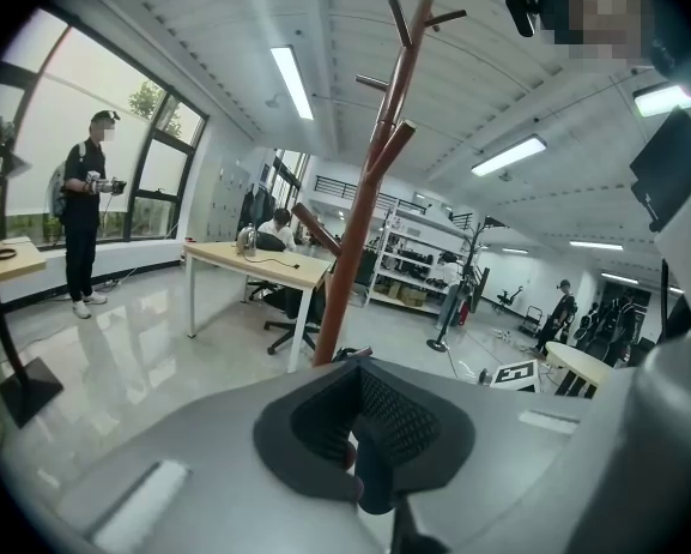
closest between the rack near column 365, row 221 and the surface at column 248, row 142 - the rack near column 365, row 221
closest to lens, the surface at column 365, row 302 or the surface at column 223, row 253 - the surface at column 223, row 253
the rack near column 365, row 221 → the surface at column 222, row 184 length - 3.2 m
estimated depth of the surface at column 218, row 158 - 2.2 m
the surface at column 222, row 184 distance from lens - 2.4 m
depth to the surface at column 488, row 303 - 5.3 m
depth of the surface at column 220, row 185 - 2.4 m
